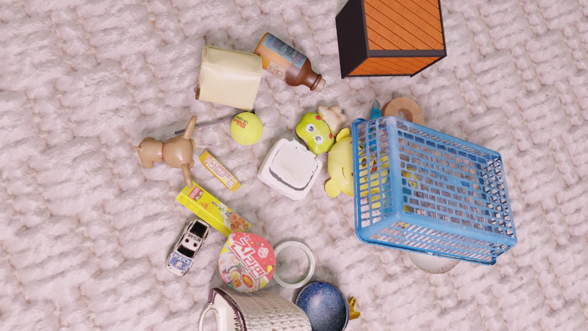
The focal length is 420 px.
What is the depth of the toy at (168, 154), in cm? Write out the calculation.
Endpoints: (192, 116), (191, 187)
Physical size ≈ 13.2 cm
Size in the image = √((192 - 191)² + (187 - 116)²) = 71 px
Distance = focal length · physical size / size in the image = 420 · 13.2 / 71 = 78.1 cm
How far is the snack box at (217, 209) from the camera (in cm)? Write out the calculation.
Endpoints: (184, 186), (246, 232)
Physical size ≈ 14.8 cm
Size in the image = √((246 - 184)² + (232 - 186)²) = 77 px
Distance = focal length · physical size / size in the image = 420 · 14.8 / 77 = 80.7 cm
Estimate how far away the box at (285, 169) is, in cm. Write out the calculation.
Endpoints: (267, 153), (314, 183)
Physical size ≈ 11.0 cm
Size in the image = √((314 - 267)² + (183 - 153)²) = 56 px
Distance = focal length · physical size / size in the image = 420 · 11.0 / 56 = 82.5 cm
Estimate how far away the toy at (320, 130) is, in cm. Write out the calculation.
Endpoints: (301, 139), (340, 107)
Physical size ≈ 10.6 cm
Size in the image = √((340 - 301)² + (139 - 107)²) = 50 px
Distance = focal length · physical size / size in the image = 420 · 10.6 / 50 = 89.0 cm
